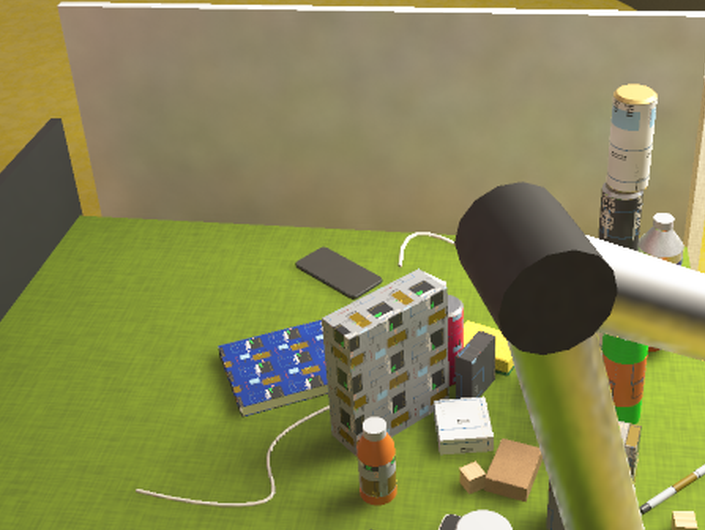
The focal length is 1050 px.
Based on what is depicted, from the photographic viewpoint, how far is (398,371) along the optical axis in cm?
142.2

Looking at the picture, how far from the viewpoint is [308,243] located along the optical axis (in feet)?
6.197

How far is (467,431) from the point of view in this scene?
143.8cm

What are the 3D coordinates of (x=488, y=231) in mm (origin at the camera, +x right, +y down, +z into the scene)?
(106, -26, 823)

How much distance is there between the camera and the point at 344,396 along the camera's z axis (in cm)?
140.6

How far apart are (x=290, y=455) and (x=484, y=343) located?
1.027ft

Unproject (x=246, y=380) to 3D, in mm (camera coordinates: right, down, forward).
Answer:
(-155, 170, 1563)

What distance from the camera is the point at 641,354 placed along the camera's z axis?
4.571 feet

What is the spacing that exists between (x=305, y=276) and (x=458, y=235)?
0.956 metres

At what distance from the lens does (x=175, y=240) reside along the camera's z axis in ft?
6.306

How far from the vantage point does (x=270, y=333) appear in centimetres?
165.1

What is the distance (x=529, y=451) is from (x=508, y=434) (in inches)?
2.63

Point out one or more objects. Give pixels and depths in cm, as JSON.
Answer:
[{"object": "bottle", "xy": [376, 462], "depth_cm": 133.5}, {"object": "cube", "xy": [472, 477], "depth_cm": 137.4}, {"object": "box", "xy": [462, 426], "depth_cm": 144.6}]

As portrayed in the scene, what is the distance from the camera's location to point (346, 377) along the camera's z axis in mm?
1380

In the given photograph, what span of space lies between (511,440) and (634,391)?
7.07 inches
